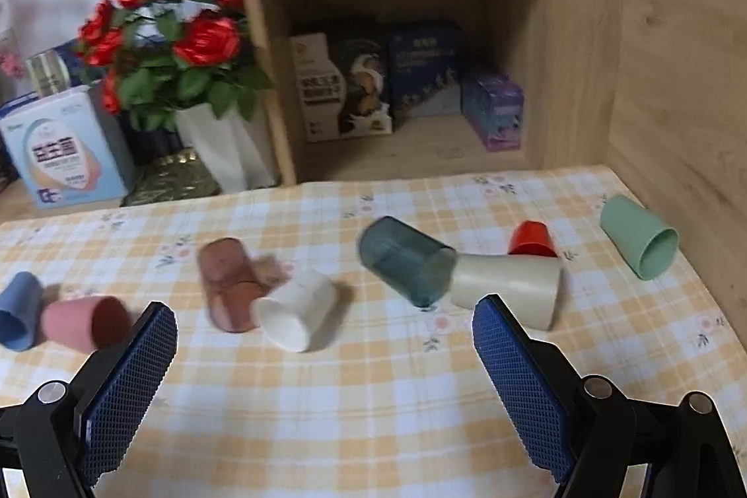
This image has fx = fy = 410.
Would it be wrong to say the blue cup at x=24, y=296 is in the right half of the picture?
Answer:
yes
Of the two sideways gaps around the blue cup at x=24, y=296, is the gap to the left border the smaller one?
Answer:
yes
